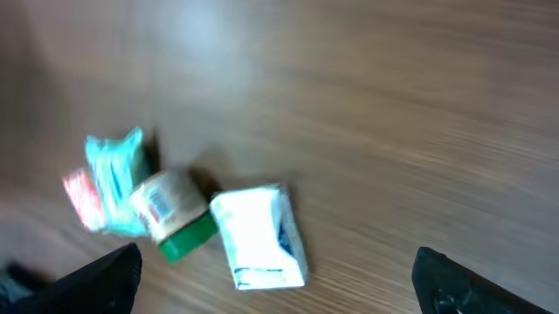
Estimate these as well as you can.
Please estimate how far the green lid located at (189, 238) lies ahead of the gripper tips along its pointing axis. Reply in plain English.
Answer: Projected onto the approach axis, the distance from the fingertips to the green lid located at (189, 238) comes to 15.0 centimeters.
gripper to the green-lidded jar located at (169, 204): go left or go right? Reply in plain English.
Answer: From the hand's current position, the green-lidded jar located at (169, 204) is to the left.
Depth of the green-lidded jar located at (169, 204) from the viewer? Reply in plain English.
Answer: The z-distance from the camera to the green-lidded jar located at (169, 204) is 28.3 centimeters.
For alignment with the green lid located at (189, 238), would you move the gripper left or right? Reply in plain English.
Answer: From the hand's current position, the green lid located at (189, 238) is to the left.
